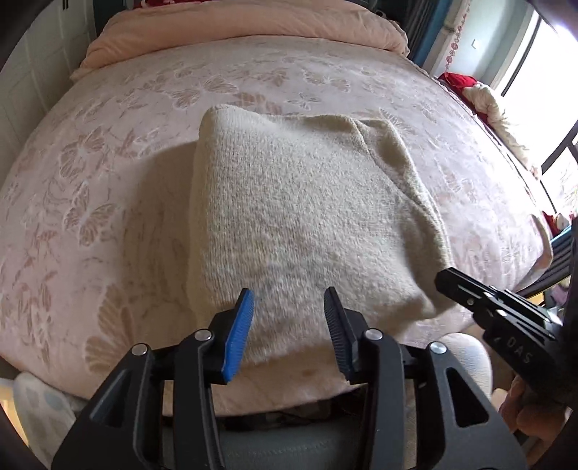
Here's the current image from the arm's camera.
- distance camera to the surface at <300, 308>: 0.132 metres.
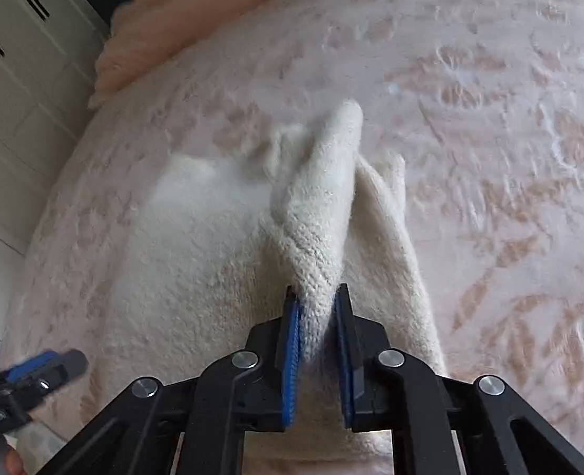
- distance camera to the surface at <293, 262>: 0.134 metres.
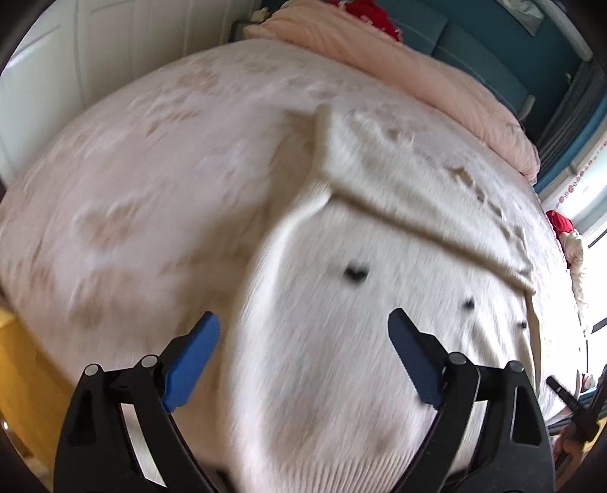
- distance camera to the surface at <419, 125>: 0.490 metres.
